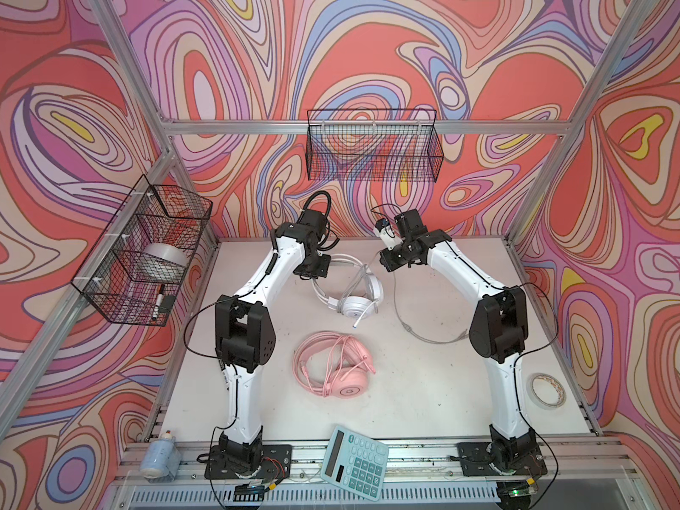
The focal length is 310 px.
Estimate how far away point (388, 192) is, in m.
1.138
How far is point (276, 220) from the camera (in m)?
1.216
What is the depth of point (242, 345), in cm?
55.2
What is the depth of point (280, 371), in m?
0.891
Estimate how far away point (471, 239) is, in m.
1.288
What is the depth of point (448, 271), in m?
0.672
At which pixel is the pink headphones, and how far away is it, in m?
(355, 365), 0.776 m
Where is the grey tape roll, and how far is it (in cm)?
(162, 261), 71.2 cm
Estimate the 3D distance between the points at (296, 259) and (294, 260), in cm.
0.5
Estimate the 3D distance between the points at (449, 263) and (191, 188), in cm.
89.8
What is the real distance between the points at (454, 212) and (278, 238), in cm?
79.5
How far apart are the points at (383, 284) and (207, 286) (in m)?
0.631
